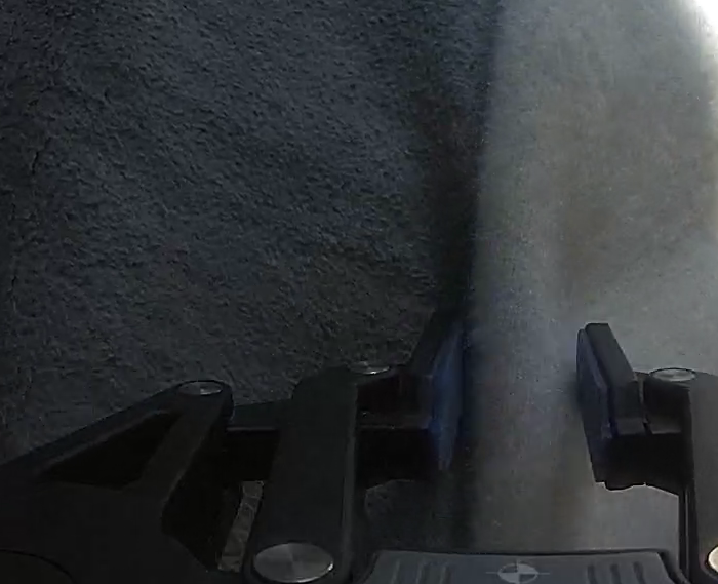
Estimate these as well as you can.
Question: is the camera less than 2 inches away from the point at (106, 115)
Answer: No

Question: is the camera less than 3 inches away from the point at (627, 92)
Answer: No

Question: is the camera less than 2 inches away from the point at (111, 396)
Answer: No

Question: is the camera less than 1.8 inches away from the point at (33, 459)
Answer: No

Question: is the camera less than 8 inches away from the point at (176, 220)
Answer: Yes

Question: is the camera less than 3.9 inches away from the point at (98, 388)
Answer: No

